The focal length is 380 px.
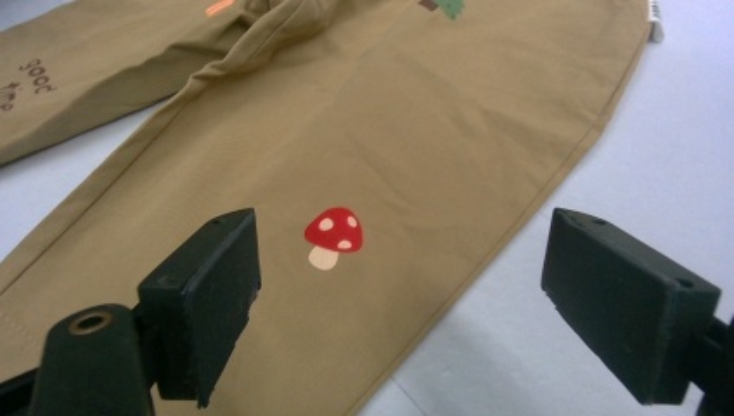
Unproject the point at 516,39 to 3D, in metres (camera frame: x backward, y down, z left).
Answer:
(-0.221, -0.101, -0.090)

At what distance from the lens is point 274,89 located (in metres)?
0.207

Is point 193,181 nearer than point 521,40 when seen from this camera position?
Yes

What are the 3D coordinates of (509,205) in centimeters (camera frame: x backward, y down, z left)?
(-16.6, -0.2, -6.4)

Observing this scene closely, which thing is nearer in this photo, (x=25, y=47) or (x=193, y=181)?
(x=193, y=181)

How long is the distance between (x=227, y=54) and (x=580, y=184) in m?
0.181

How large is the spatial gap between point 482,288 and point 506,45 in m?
0.149

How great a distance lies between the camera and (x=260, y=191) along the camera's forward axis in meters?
0.173

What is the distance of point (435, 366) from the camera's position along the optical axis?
13.4cm

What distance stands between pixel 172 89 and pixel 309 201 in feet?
0.364

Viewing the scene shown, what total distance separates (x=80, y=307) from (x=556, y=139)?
222mm

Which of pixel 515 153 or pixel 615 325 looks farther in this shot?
pixel 515 153

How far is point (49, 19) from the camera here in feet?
0.877

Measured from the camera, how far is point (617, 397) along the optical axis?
0.124 m

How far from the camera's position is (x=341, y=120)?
194 millimetres

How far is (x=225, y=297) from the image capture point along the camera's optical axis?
7.9cm

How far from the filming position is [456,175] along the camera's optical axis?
17.4cm

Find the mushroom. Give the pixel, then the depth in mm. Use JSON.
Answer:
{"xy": [334, 236], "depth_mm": 161}
